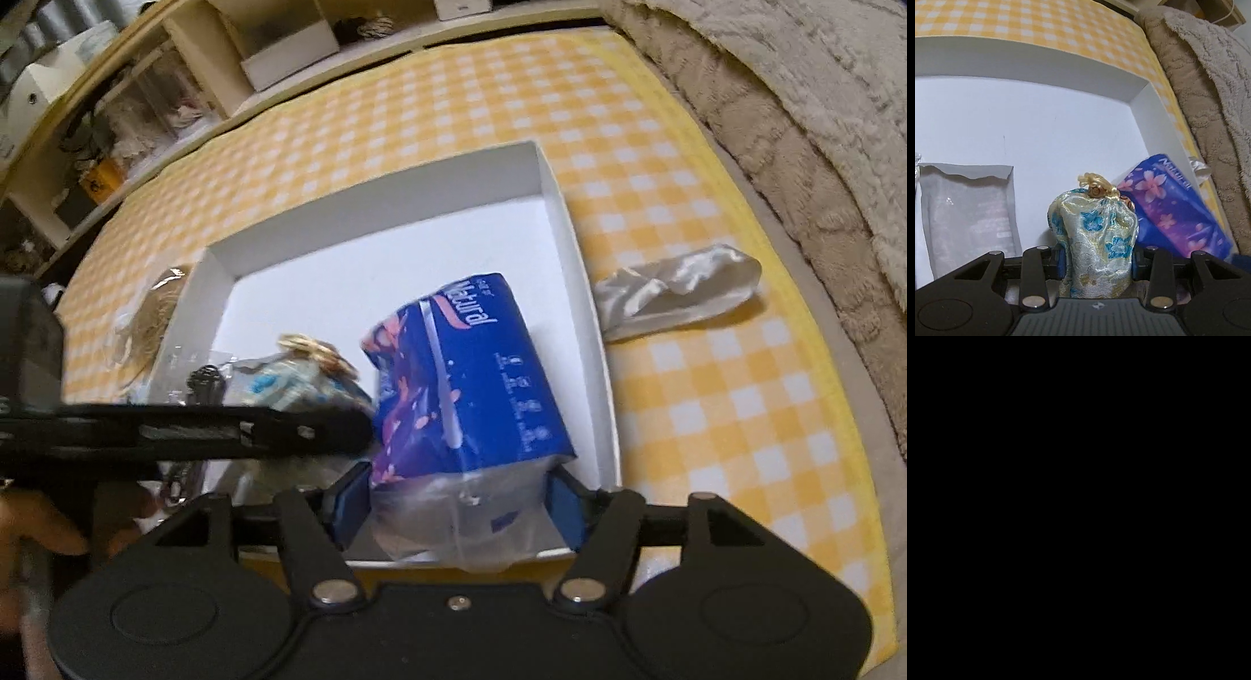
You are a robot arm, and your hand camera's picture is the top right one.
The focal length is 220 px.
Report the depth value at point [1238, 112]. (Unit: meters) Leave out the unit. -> 0.34
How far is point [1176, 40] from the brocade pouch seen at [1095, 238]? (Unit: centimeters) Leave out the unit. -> 52
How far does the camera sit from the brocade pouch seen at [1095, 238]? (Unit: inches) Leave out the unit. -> 4
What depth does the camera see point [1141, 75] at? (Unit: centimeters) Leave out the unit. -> 38
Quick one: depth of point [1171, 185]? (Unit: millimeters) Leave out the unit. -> 163
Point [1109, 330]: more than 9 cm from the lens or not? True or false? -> false
